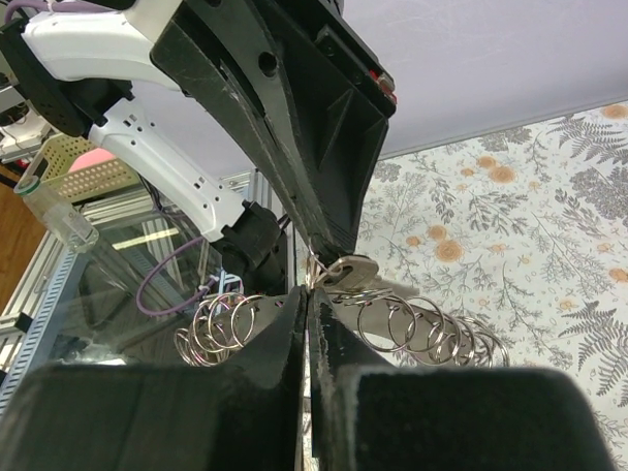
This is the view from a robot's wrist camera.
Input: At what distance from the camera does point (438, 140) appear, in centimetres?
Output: 83.8
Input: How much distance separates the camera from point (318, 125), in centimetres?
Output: 17.7
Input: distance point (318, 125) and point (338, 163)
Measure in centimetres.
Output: 1.9
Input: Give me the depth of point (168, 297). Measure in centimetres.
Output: 68.8
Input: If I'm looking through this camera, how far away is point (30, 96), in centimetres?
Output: 41.9
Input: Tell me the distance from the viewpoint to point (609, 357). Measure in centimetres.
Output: 44.5
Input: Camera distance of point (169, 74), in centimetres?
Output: 17.8
